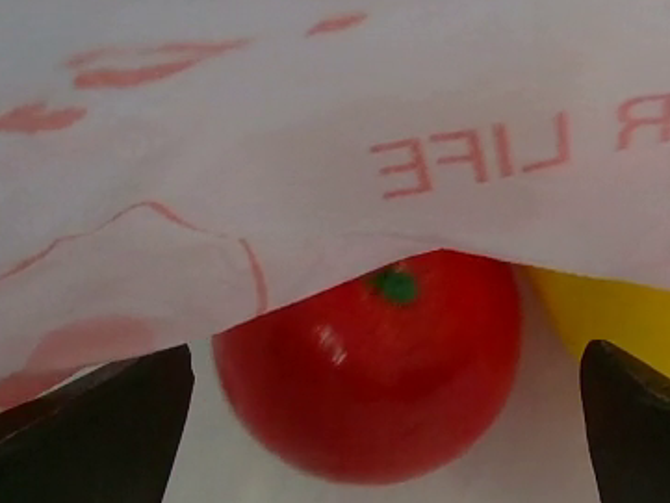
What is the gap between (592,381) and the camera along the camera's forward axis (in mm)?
137

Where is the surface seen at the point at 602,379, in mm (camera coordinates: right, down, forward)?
(50, 24, 129)

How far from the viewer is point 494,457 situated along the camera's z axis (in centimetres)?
20.7

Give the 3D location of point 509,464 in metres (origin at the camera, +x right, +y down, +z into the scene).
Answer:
(0.051, 0.062, 0.205)

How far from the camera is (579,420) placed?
197 mm

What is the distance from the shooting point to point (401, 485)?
219 mm

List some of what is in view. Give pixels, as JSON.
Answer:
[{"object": "red fruit", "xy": [372, 364]}]

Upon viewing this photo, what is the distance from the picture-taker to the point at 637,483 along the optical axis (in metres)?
0.107

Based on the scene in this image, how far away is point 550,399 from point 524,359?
14 millimetres

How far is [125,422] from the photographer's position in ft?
0.395

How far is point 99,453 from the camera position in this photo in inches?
4.35

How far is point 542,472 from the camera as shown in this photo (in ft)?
0.658
